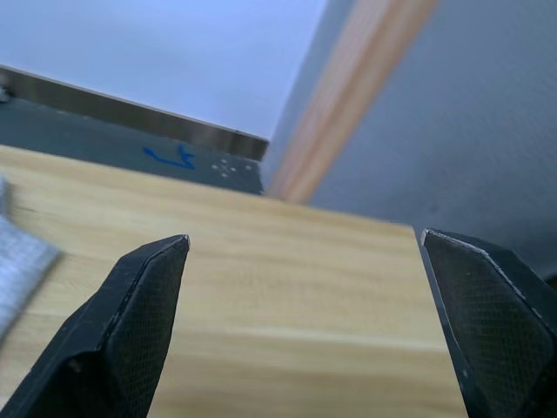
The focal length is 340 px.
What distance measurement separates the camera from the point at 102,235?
17.6cm

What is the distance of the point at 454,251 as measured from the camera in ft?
0.294

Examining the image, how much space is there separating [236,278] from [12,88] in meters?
1.178

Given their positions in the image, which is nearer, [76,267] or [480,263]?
[480,263]

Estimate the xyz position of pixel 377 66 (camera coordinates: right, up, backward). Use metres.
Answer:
(0.054, 0.076, -0.183)

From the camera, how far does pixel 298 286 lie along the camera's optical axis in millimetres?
195

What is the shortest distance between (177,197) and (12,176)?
0.086 metres

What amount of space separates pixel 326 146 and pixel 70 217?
157 millimetres

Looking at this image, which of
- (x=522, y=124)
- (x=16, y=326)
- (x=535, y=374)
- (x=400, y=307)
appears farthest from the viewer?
(x=522, y=124)

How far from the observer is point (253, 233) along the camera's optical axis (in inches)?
8.11

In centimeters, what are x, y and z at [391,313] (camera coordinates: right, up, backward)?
(6.9, -6.5, -20.5)

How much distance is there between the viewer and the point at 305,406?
0.524 feet

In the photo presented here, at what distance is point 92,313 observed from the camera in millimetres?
64

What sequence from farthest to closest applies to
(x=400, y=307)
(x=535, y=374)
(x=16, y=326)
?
(x=400, y=307) → (x=16, y=326) → (x=535, y=374)

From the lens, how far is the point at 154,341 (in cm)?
7.6

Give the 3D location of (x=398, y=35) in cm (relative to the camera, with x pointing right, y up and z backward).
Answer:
(6.1, 8.7, -17.0)

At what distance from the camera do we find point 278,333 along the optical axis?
17.5 centimetres

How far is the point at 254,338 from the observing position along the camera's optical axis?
17.0cm

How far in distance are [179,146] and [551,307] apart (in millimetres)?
1154

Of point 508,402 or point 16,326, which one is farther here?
point 16,326

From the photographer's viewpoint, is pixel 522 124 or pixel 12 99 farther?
pixel 12 99

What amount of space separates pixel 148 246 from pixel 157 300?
1.6 centimetres

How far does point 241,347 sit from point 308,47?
2.849 ft
